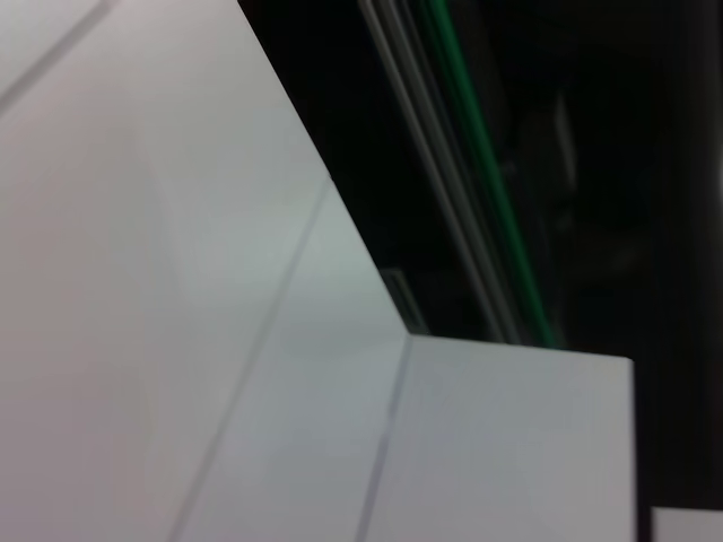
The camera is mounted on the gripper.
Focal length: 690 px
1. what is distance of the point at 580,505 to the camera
1.00 meters, roughly.
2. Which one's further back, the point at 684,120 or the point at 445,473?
Probably the point at 684,120.
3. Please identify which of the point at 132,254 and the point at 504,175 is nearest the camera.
It looks like the point at 132,254 is nearer.
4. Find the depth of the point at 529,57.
Maybe 2.41 meters.
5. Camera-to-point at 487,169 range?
That's 2.42 meters.
